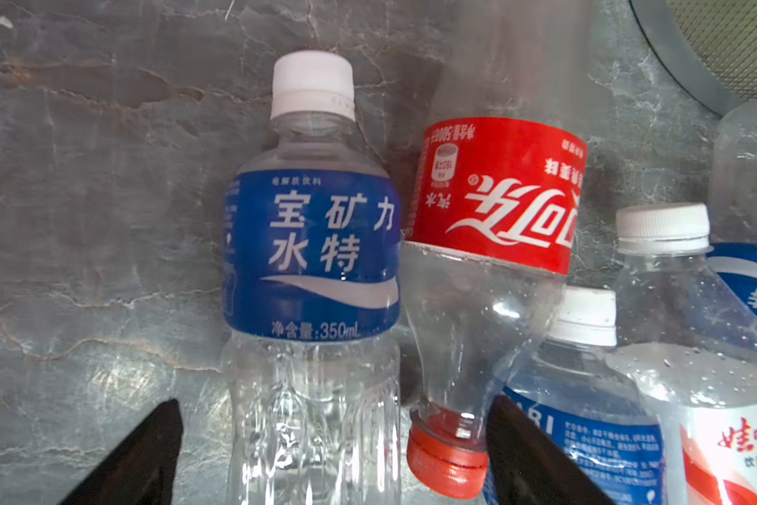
If a robot that mixes up left and right were told to grab the one on the right in this view, which of the red-label cola bottle located at (494, 198) or the blue-label bottle located at (311, 256) would it grab?
Options: the red-label cola bottle | the blue-label bottle
=> the blue-label bottle
Picture this frame reflected across its horizontal center line. On which side of the blue-label bottle located at (311, 256), right or left, does the red-label cola bottle located at (494, 198) land?
Options: left | right
=> right
